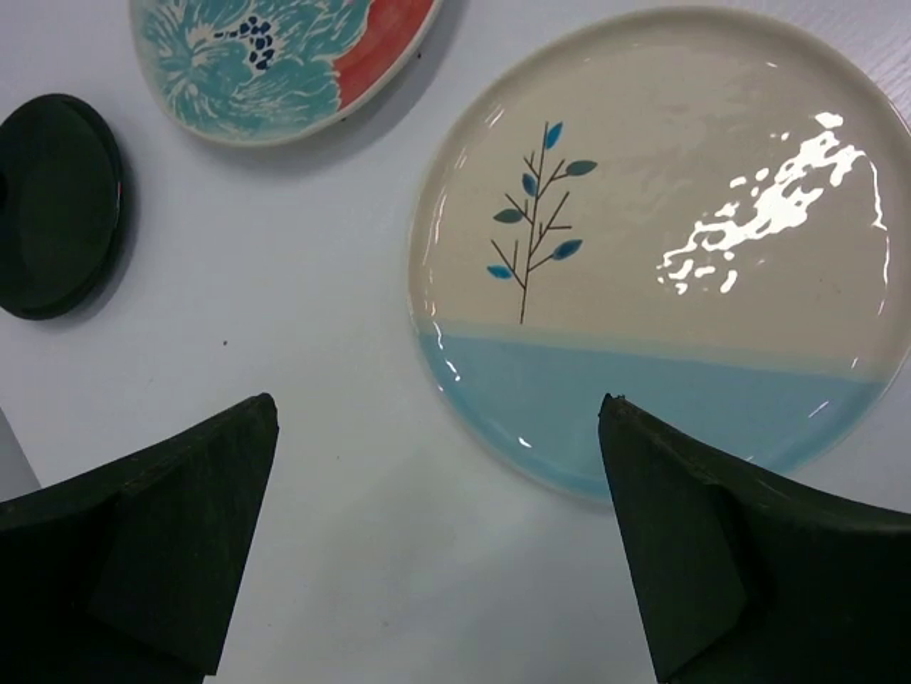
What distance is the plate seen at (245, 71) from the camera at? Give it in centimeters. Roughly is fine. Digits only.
31
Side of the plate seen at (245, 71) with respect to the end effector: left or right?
left
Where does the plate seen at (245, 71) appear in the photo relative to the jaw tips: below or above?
above
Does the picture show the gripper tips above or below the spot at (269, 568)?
above
